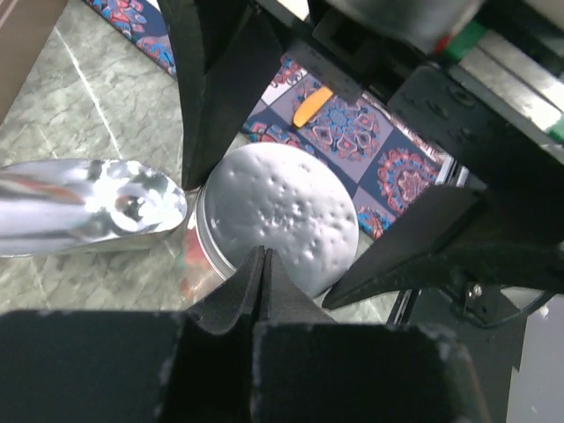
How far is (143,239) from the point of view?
0.210 metres

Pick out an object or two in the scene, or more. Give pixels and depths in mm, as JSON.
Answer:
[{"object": "lid", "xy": [286, 207], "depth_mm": 172}, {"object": "jar", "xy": [204, 242], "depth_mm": 152}]

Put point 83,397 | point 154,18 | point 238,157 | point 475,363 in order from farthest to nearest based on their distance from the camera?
point 154,18
point 475,363
point 238,157
point 83,397

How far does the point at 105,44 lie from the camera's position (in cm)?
29.2

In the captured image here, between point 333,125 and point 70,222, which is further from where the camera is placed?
point 333,125

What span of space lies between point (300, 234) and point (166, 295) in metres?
0.112

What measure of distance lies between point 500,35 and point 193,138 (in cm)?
10.3

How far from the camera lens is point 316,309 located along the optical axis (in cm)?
8.3

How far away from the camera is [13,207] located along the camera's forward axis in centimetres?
15.3

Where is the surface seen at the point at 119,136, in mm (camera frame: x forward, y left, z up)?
(261, 123, 59)

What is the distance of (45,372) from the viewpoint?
0.100ft

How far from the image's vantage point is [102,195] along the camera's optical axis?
0.633 ft

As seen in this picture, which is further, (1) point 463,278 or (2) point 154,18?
(2) point 154,18

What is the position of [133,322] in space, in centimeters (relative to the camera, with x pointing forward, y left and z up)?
(3.3, 1.4, -1.1)

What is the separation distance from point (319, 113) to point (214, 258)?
0.839 feet

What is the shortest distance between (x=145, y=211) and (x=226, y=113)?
10.9cm

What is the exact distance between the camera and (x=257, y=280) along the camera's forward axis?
0.339ft

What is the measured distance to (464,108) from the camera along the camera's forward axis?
0.073m
